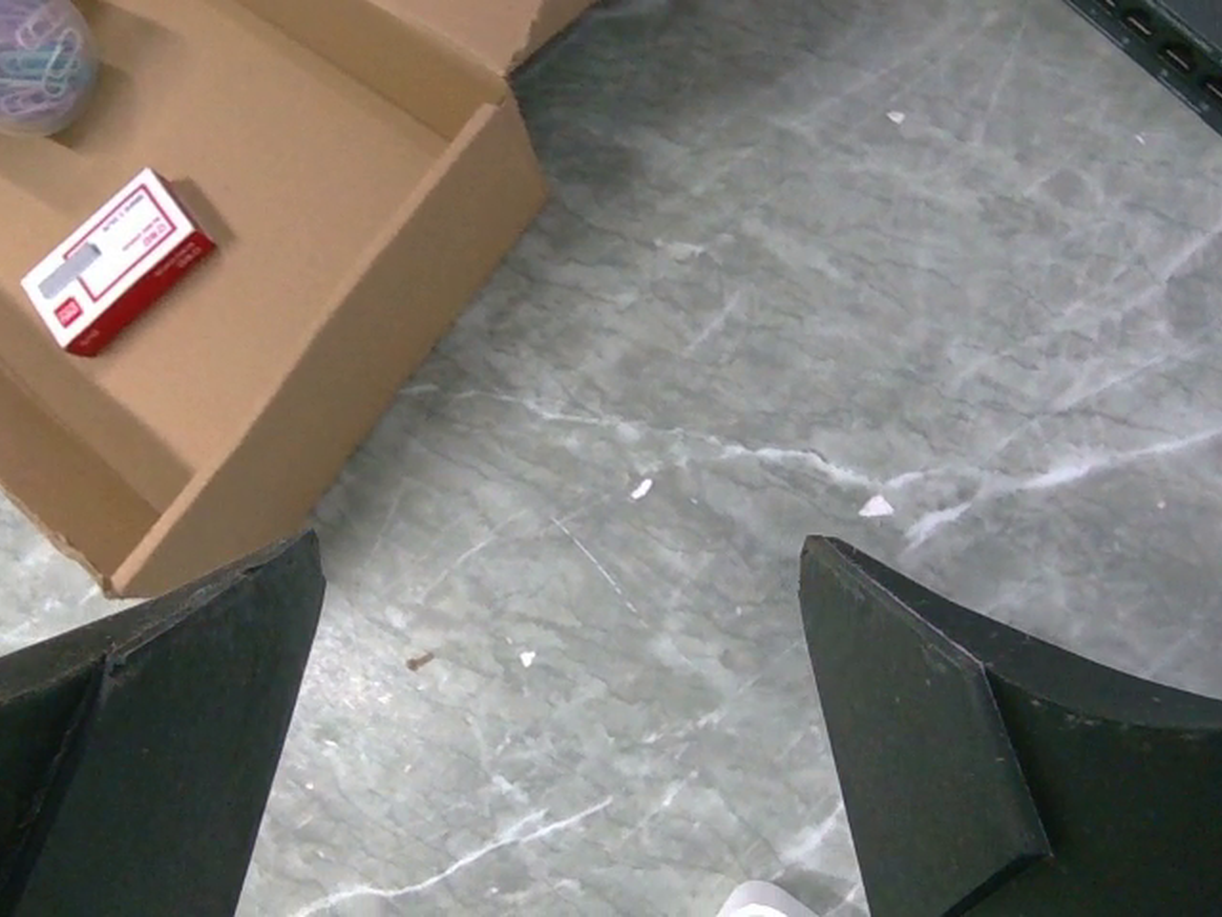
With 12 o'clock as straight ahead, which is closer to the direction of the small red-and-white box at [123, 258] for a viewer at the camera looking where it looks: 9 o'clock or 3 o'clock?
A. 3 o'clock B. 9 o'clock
B
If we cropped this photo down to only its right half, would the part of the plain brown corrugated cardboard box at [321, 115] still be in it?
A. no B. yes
A
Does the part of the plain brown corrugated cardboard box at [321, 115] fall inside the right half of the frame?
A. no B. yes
A
